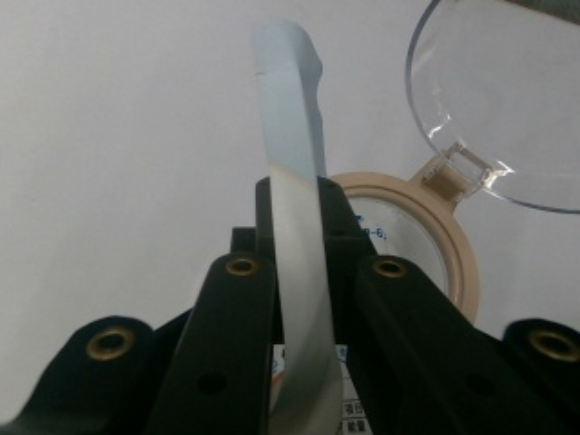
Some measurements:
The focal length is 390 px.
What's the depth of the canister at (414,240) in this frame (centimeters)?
16.1 centimeters
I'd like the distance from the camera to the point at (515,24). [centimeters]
29.8 centimeters
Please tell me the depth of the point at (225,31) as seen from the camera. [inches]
11.0 inches
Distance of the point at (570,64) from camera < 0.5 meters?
yes
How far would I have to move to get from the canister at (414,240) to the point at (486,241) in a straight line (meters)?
0.116 meters
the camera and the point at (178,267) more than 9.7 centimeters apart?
yes
